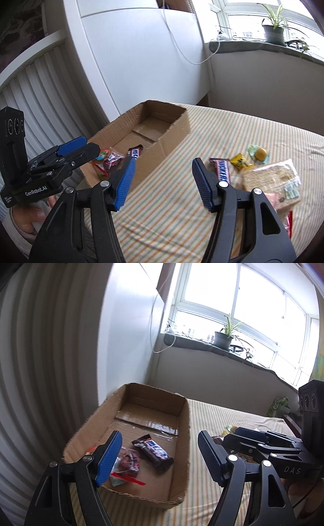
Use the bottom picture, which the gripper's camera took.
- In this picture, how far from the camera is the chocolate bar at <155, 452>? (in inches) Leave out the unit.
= 8.1
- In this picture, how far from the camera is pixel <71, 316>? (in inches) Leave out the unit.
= 5.6
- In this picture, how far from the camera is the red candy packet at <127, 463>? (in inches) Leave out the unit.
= 6.5
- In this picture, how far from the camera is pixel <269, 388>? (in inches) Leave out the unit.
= 31.0
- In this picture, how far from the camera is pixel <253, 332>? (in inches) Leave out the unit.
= 48.0
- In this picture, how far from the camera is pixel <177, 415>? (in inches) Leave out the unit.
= 13.6
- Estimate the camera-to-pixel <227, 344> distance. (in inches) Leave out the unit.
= 30.4
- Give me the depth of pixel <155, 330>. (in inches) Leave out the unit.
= 24.5
